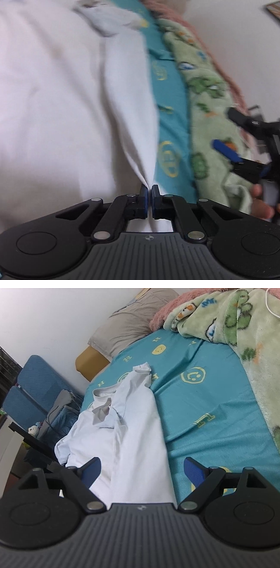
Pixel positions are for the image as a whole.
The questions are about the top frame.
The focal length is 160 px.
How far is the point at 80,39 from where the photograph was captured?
230mm

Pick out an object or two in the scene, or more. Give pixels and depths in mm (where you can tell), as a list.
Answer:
- white T-shirt (51, 103): 175 mm
- teal bedsheet (169, 121)

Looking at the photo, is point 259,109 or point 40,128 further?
point 259,109

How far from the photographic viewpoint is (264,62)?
2.106 ft

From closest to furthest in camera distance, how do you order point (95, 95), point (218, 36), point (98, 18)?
1. point (95, 95)
2. point (98, 18)
3. point (218, 36)

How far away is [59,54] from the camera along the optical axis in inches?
7.59

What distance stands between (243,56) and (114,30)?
86.6 centimetres

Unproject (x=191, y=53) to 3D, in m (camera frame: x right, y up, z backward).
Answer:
(0.217, 0.385, -0.605)

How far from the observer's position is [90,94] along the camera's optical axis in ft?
0.703

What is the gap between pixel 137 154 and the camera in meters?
0.166

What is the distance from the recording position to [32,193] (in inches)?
4.90

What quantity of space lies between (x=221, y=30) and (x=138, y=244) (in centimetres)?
128.5

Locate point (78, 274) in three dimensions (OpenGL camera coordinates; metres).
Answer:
(-0.021, -0.043, -0.036)

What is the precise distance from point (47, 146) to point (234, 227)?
0.175m

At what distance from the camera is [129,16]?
358 millimetres

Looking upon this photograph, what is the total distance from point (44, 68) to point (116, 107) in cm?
11.9

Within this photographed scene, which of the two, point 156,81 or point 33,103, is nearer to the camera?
point 33,103

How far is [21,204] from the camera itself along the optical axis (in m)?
0.113
